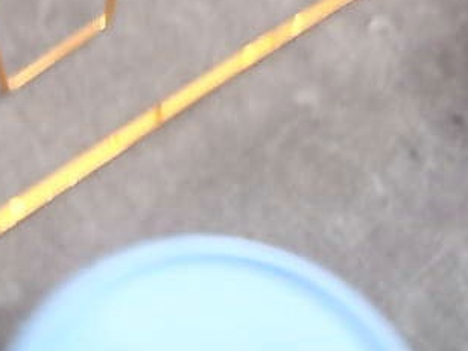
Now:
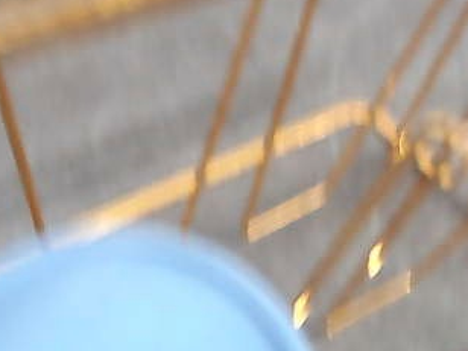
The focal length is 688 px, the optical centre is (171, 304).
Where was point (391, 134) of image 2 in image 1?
out of view
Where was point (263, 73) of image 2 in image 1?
out of view
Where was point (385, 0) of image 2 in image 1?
out of view
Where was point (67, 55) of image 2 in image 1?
out of view
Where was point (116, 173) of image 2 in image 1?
out of view
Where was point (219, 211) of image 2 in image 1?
out of view
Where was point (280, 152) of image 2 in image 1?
out of view
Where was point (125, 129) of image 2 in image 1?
out of view
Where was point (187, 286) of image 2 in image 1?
moved
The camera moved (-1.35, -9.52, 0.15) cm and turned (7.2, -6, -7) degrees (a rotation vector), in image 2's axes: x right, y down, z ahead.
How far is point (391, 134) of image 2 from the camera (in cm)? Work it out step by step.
Same point in image 1: out of view, so can't triangulate
Estimated depth ≈ 32.0 cm
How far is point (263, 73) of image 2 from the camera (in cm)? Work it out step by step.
Same point in image 1: out of view, so can't triangulate
Estimated depth ≈ 33.2 cm
